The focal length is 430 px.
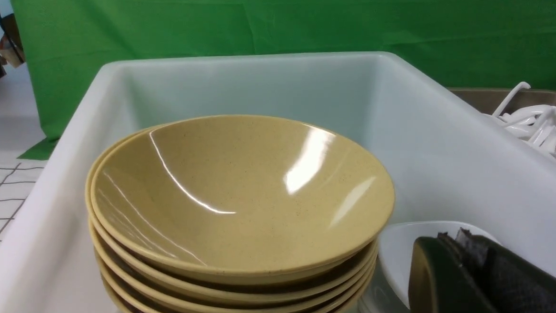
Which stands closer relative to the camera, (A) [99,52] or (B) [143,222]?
(B) [143,222]

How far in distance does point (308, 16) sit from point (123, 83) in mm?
259

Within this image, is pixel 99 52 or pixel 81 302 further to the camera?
pixel 99 52

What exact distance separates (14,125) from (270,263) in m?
0.59

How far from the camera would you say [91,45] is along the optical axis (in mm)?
581

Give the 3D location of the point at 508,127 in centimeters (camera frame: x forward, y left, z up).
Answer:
(61.2, -33.0, 4.2)

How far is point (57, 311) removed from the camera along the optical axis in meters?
0.27

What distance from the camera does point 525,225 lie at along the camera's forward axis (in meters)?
0.35

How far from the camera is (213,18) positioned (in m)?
0.58

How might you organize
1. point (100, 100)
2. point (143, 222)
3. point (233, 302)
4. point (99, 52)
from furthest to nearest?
point (99, 52) → point (100, 100) → point (143, 222) → point (233, 302)

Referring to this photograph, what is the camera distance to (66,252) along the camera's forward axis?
293mm

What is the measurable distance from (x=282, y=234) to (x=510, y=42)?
0.49 metres

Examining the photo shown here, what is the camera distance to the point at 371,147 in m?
0.62

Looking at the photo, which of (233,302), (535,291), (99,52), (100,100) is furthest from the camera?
(99,52)

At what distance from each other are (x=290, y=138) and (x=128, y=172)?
0.494ft

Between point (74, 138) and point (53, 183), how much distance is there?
67mm

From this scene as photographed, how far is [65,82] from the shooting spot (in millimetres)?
603

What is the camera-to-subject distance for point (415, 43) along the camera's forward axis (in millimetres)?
625

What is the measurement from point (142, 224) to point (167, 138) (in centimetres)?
9.0

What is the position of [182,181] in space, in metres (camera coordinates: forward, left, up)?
(0.392, 0.087, -0.023)

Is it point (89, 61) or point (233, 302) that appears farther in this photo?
point (89, 61)

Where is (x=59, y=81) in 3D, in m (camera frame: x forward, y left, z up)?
(0.601, 0.300, 0.103)

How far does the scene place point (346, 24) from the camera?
60.1 cm
